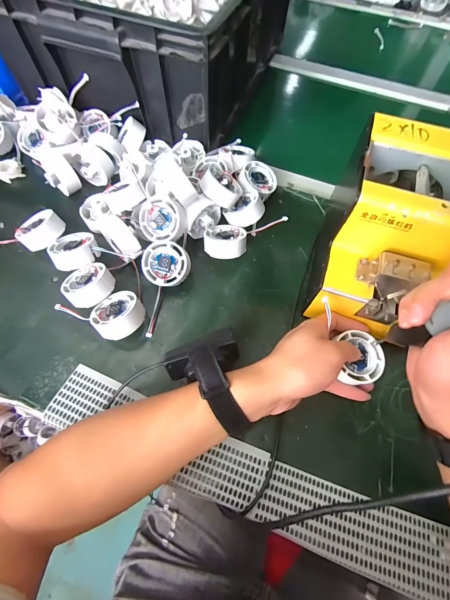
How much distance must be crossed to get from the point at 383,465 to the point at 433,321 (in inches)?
6.78

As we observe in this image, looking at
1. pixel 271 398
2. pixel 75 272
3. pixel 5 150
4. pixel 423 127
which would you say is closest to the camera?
pixel 271 398

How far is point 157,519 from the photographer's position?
1.419ft

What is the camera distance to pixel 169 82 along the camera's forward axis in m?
0.378

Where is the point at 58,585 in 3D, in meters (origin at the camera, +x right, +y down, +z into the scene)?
(-0.459, 0.790, 0.803)

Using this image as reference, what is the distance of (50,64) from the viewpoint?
42.6 centimetres

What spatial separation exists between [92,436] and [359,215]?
29.6cm

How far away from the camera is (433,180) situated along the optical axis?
289mm

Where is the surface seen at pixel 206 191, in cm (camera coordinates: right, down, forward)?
(-2.3, -14.0, 36.4)

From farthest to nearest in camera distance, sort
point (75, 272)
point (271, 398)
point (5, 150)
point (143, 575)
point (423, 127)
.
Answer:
1. point (5, 150)
2. point (143, 575)
3. point (75, 272)
4. point (423, 127)
5. point (271, 398)

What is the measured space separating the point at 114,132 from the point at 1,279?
0.902ft

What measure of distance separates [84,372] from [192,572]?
0.297 metres

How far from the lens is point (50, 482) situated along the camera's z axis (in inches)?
8.43

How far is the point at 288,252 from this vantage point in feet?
1.265

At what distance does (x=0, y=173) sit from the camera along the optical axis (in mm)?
429

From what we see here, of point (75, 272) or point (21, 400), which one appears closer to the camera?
point (21, 400)

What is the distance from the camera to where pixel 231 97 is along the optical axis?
1.616ft

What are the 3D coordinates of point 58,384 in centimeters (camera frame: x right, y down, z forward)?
(-17.9, 9.1, 30.8)

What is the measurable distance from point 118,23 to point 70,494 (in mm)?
488

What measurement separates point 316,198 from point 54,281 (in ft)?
1.258

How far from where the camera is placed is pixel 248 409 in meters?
0.242

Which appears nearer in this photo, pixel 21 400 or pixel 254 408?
pixel 254 408

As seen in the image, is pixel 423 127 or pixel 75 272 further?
pixel 75 272
